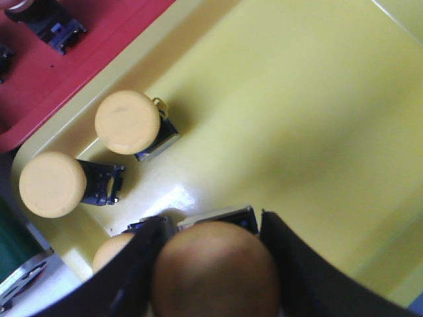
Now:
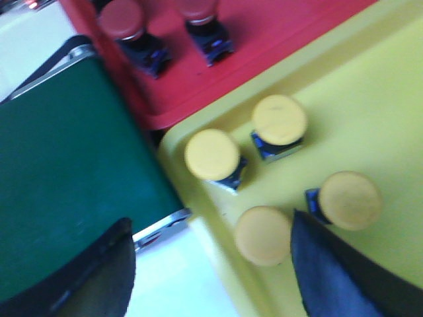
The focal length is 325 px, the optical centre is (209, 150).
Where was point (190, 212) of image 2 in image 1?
[48, 254]
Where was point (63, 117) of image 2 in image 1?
out of view
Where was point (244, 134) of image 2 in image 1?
hidden
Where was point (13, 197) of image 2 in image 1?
out of view
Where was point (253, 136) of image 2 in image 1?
hidden
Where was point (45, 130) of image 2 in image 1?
out of view
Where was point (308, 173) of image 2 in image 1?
[192, 163]
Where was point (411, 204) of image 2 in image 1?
[297, 172]
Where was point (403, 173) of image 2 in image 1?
[285, 142]
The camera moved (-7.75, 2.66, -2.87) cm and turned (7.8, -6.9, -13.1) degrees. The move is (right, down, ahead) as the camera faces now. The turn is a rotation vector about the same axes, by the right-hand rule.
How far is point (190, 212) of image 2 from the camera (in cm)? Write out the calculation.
In image 1: (48, 254)
Lens distortion: small
Corrected for the turn = (48, 254) rotated by (-7.8, 6.9, 13.1) degrees = (64, 262)
Parallax in x = 64 − 190 = -126 px
Pixels from centre = 64 − 209 = -145 px
Depth = (focal length × move right − pixels from centre × move ahead) / parallax = (325 × (-7.75) − (-145) × (-2.87)) / (-126) = (-2518.75 − 416.15) / (-126) = -2934.9 / (-126) = 23.3 cm
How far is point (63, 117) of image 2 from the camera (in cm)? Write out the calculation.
In image 1: out of view, so can't triangulate
Depth by eye ≈ 26.2 cm
